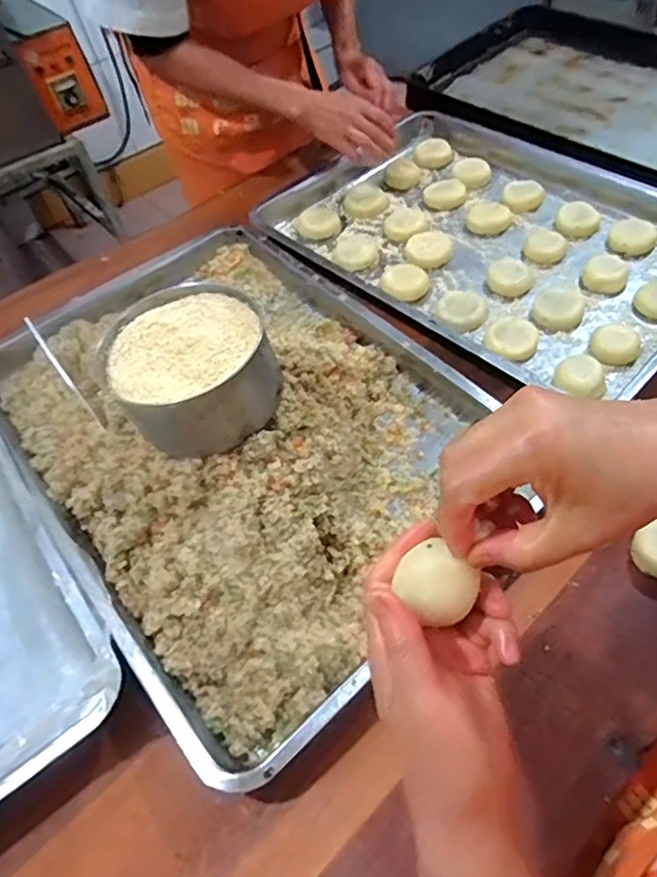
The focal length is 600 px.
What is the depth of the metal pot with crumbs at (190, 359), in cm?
53.0
